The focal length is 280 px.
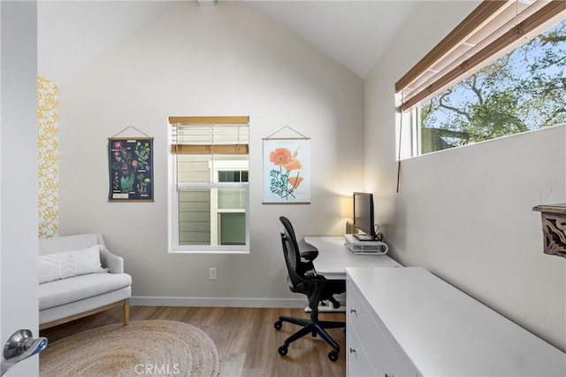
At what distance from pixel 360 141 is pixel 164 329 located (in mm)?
2684

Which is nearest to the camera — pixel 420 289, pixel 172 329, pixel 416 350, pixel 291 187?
pixel 416 350

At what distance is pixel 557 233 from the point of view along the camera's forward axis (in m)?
0.63

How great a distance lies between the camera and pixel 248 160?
124 inches

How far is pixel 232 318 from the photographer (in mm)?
2764

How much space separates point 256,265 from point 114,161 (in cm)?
195

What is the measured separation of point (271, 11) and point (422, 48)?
5.78 feet

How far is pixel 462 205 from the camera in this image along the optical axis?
1.35 metres

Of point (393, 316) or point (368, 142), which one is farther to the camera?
point (368, 142)

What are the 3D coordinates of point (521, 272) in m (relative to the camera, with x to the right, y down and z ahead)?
(0.86, 0.30, 1.00)

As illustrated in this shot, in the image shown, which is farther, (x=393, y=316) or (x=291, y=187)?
(x=291, y=187)

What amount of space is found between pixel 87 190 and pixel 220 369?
2397 mm

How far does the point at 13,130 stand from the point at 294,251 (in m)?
1.78

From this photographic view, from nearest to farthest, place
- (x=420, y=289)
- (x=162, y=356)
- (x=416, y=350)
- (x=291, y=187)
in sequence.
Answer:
(x=416, y=350) < (x=420, y=289) < (x=162, y=356) < (x=291, y=187)

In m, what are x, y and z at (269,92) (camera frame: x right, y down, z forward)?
(-0.15, -1.05, 3.03)

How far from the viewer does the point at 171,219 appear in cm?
313

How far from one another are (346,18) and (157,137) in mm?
2212

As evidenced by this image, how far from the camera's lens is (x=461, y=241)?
1.36 metres

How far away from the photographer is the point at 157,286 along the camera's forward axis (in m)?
3.05

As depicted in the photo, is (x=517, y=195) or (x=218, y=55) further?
(x=218, y=55)

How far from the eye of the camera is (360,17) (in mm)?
2178

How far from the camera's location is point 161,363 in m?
2.04

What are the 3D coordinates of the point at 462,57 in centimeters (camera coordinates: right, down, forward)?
(90, -65, 139)
